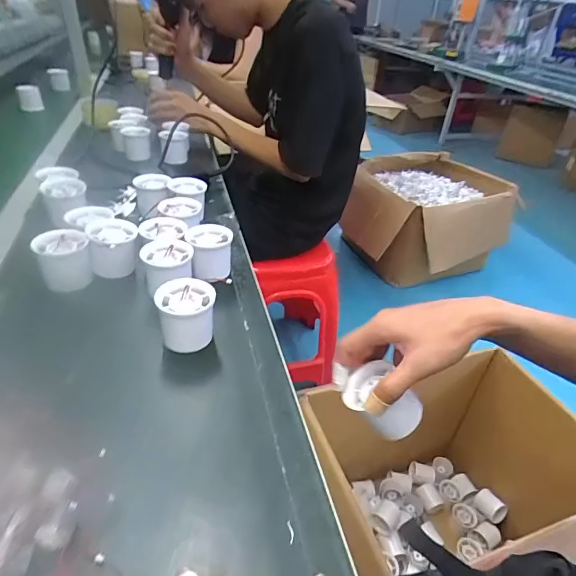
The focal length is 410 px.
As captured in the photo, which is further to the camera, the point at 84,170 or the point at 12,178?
the point at 12,178

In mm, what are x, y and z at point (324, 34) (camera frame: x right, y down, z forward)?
(71, -487, 782)

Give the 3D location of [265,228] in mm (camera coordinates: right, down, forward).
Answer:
(-57, -150, 1021)

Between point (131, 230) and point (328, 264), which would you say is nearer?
point (131, 230)

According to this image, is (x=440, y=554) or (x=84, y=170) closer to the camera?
(x=440, y=554)

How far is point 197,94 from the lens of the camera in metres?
1.071

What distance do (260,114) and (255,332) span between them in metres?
0.880

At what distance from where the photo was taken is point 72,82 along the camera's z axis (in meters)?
1.233

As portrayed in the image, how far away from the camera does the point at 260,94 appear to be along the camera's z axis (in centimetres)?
107.6

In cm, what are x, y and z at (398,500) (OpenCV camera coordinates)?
(27.4, 52.6, 100.6)

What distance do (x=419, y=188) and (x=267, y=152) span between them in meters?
1.357

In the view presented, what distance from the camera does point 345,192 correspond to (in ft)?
3.480

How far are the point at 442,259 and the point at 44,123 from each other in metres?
1.614

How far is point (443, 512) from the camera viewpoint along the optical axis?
99.6cm

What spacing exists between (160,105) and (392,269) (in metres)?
1.260

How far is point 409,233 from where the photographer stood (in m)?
1.778

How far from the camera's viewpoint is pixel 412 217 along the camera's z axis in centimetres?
171.7

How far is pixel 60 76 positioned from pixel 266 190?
799mm

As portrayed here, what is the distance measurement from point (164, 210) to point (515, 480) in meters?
0.975

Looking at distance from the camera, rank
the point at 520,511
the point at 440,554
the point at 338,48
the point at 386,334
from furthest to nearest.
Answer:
the point at 520,511, the point at 338,48, the point at 440,554, the point at 386,334

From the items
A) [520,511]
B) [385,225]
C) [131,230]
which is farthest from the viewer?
[385,225]

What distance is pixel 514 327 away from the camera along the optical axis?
0.337 m

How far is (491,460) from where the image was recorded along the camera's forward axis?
39.25 inches
